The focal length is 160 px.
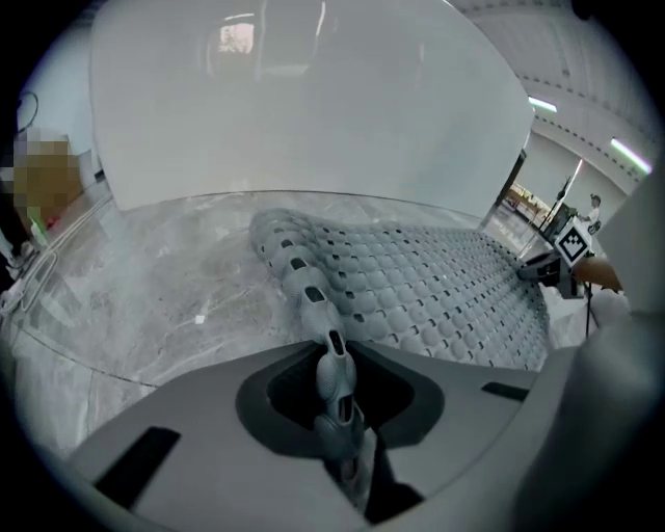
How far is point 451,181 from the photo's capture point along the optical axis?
0.42 m

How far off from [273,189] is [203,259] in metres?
0.23

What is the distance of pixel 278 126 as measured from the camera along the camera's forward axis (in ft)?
0.79

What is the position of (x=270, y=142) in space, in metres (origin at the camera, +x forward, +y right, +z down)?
(0.260, -0.133, -0.251)

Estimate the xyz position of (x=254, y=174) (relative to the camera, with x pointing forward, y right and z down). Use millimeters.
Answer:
(295, -179, -202)

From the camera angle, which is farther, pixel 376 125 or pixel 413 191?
pixel 413 191

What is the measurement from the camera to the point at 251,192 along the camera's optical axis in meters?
0.32

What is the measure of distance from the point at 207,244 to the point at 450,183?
667 millimetres

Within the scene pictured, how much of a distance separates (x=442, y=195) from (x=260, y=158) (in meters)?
0.55

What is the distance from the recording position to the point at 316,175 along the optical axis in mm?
333

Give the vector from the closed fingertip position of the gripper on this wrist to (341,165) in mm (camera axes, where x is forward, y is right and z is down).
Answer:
(222, 5, -288)

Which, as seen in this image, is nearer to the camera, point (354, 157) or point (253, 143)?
point (253, 143)

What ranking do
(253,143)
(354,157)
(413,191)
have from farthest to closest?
1. (413,191)
2. (354,157)
3. (253,143)

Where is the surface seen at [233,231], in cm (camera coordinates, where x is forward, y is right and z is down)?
(22.2, -16.3, -5.5)

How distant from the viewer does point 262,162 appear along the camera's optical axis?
284 millimetres

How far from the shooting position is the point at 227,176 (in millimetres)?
278

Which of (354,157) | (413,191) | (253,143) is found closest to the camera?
(253,143)

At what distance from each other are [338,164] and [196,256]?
0.33m

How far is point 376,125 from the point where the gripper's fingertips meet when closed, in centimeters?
41.3

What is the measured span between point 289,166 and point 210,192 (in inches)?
7.61

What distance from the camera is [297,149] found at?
28.4 centimetres

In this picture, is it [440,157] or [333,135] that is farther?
[440,157]

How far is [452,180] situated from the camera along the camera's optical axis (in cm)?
41.8

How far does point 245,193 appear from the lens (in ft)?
1.02

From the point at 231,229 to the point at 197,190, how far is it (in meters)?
0.19

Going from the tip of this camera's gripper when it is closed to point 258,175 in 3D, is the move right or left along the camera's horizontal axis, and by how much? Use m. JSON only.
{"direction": "left", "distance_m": 0.178}
